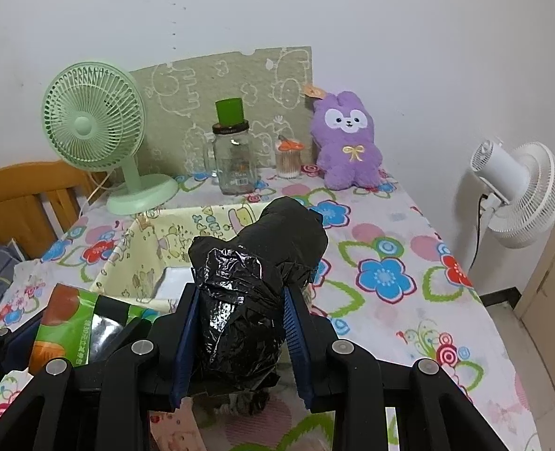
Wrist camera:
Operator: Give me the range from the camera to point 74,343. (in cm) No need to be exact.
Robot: Roughly 10 cm.
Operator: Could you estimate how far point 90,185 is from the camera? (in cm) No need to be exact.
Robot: Roughly 65 cm.
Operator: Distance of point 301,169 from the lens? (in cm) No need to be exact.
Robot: Its depth is about 66 cm.
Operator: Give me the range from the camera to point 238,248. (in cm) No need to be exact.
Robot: The depth is 11 cm.
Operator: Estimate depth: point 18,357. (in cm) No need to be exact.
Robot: Roughly 8 cm.
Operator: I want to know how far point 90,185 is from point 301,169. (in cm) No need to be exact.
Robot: The distance is about 55 cm.
